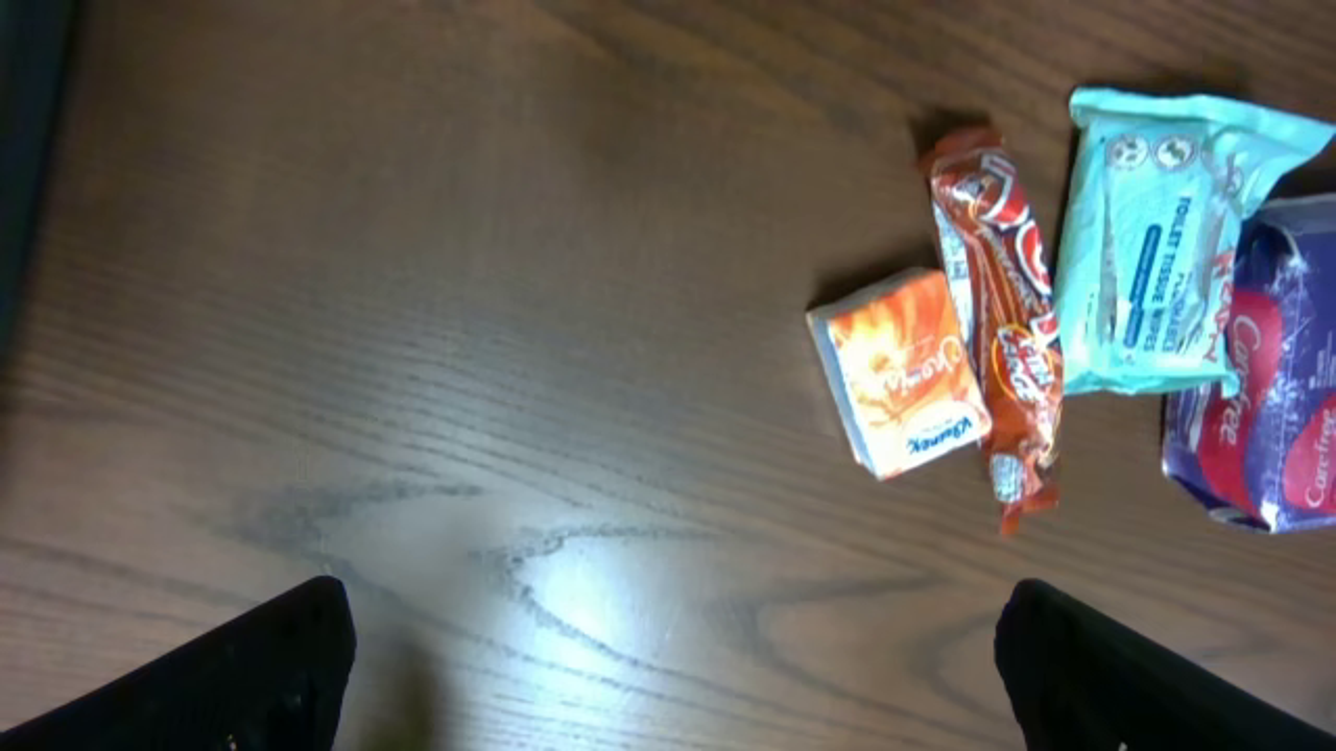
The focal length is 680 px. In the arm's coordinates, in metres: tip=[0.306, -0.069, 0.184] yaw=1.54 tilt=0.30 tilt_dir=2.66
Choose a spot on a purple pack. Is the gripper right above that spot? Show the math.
Purple pack: pixel (1274, 420)
Spot straight below the gripper: (609, 370)
Offset right in the image ≈ 0.252 m
Offset up in the image ≈ -0.011 m
Image right, in the arm's axes = (cos(yaw), sin(yaw)) = (cos(1.54), sin(1.54)) = (0.031, 1.000)
Image up, in the arm's axes = (-sin(yaw), cos(yaw)) = (-1.000, 0.031)
Move = offset right × image right + offset up × image up = 0.252 × (0.031, 1.000) + (-0.011) × (-1.000, 0.031) = (0.019, 0.252) m
Target = tip + move = (0.306, -0.069) + (0.019, 0.252) = (0.325, 0.183) m
Distance to move = √(0.019² + 0.252²) = 0.253 m
Lined up (within 0.02 m)? 0.253 ≥ 0.02, so no
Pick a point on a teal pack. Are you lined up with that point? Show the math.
Teal pack: pixel (1159, 240)
Spot straight below the gripper: (609, 370)
Offset right in the image ≈ 0.205 m
Offset up in the image ≈ 0.055 m
Image right, in the arm's axes = (cos(yaw), sin(yaw)) = (cos(1.54), sin(1.54)) = (0.031, 1.000)
Image up, in the arm's axes = (-sin(yaw), cos(yaw)) = (-1.000, 0.031)
Move = offset right × image right + offset up × image up = 0.205 × (0.031, 1.000) + 0.055 × (-1.000, 0.031) = (-0.049, 0.207) m
Target = tip + move = (0.306, -0.069) + (-0.049, 0.207) = (0.257, 0.138) m
Distance to move = √((-0.049)² + 0.207²) = 0.213 m
Lined up (within 0.02 m)? 0.213 ≥ 0.02, so no
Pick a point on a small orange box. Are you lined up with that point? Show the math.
Small orange box: pixel (898, 372)
Spot straight below the gripper: (609, 370)
Offset right in the image ≈ 0.110 m
Offset up in the image ≈ 0.004 m
Image right, in the arm's axes = (cos(yaw), sin(yaw)) = (cos(1.54), sin(1.54)) = (0.031, 1.000)
Image up, in the arm's axes = (-sin(yaw), cos(yaw)) = (-1.000, 0.031)
Move = offset right × image right + offset up × image up = 0.110 × (0.031, 1.000) + 0.004 × (-1.000, 0.031) = (-0.001, 0.110) m
Target = tip + move = (0.306, -0.069) + (-0.001, 0.110) = (0.305, 0.041) m
Distance to move = √((-0.001)² + 0.110²) = 0.110 m
Lined up (within 0.02 m)? 0.110 ≥ 0.02, so no
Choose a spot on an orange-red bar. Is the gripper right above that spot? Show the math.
Orange-red bar: pixel (1003, 313)
Spot straight below the gripper: (609, 370)
Offset right in the image ≈ 0.149 m
Offset up in the image ≈ 0.027 m
Image right, in the arm's axes = (cos(yaw), sin(yaw)) = (cos(1.54), sin(1.54)) = (0.031, 1.000)
Image up, in the arm's axes = (-sin(yaw), cos(yaw)) = (-1.000, 0.031)
Move = offset right × image right + offset up × image up = 0.149 × (0.031, 1.000) + 0.027 × (-1.000, 0.031) = (-0.022, 0.150) m
Target = tip + move = (0.306, -0.069) + (-0.022, 0.150) = (0.284, 0.081) m
Distance to move = √((-0.022)² + 0.150²) = 0.152 m
Lined up (within 0.02 m)? 0.152 ≥ 0.02, so no
